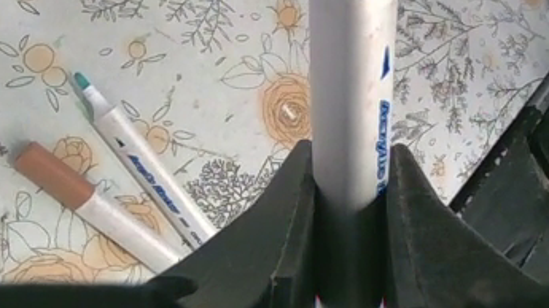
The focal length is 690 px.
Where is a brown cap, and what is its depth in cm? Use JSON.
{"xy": [40, 164], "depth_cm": 26.4}
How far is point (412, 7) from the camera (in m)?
0.442
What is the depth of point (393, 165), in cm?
12.2
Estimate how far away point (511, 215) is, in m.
0.455
